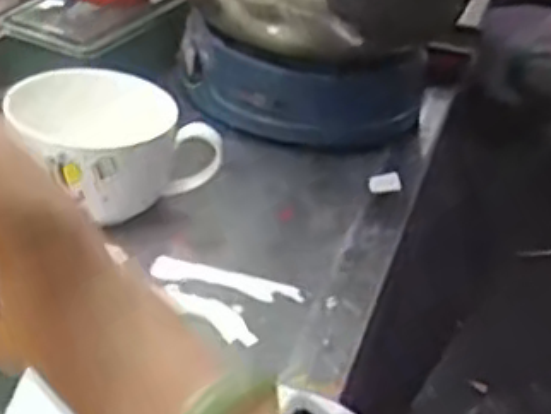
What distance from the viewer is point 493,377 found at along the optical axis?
1901 mm

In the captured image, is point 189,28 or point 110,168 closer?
point 110,168

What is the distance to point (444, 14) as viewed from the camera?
1.06 meters

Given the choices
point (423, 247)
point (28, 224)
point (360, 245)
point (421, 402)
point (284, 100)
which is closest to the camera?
point (28, 224)

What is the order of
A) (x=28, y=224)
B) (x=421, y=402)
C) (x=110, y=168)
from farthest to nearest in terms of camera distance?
(x=421, y=402) → (x=110, y=168) → (x=28, y=224)

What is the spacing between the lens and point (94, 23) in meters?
1.05

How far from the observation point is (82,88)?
84.6 centimetres

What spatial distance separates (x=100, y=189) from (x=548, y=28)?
1.67m

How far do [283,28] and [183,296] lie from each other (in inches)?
12.76

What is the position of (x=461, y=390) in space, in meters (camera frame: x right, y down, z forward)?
(0.330, 0.330, 1.805)

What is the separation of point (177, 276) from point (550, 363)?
1202mm

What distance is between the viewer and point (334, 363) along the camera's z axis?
0.72 meters

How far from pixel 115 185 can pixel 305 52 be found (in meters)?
0.28

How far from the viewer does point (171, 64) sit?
1207 mm

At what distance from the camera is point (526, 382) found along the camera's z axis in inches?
72.92

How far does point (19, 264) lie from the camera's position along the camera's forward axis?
35.4 centimetres

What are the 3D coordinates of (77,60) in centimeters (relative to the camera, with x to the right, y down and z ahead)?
(-19.6, -14.6, 96.1)

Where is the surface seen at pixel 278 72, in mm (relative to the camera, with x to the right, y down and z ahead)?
(2, -135, 993)

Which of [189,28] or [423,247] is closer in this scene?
[189,28]

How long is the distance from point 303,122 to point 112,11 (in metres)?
0.25

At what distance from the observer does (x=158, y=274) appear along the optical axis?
2.585ft

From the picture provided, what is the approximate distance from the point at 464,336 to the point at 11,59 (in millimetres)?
1231
